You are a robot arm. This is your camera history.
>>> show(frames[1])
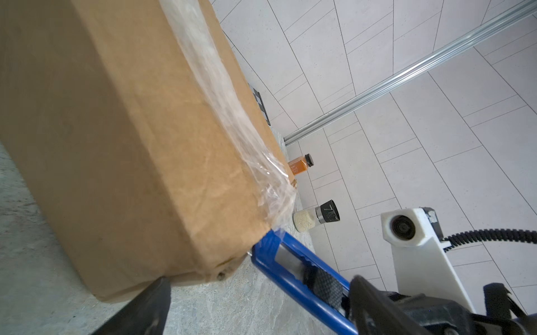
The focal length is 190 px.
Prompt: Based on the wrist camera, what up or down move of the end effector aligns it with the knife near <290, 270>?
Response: 0.3 centimeters up.

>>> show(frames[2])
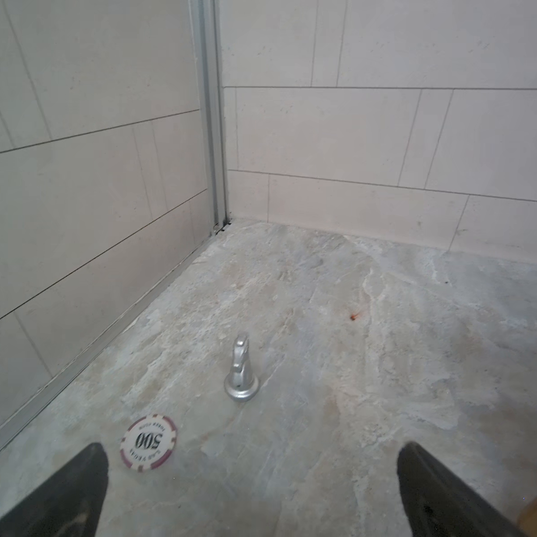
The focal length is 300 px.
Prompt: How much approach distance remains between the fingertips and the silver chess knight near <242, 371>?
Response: 12.2 centimeters.

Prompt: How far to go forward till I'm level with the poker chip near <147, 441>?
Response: 9.1 centimeters.

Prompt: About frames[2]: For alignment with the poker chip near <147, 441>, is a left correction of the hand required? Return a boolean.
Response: True

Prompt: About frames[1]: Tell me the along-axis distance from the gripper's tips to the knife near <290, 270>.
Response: 0.7 centimeters.

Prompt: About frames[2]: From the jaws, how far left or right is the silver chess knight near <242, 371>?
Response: 0.5 centimeters to the left.

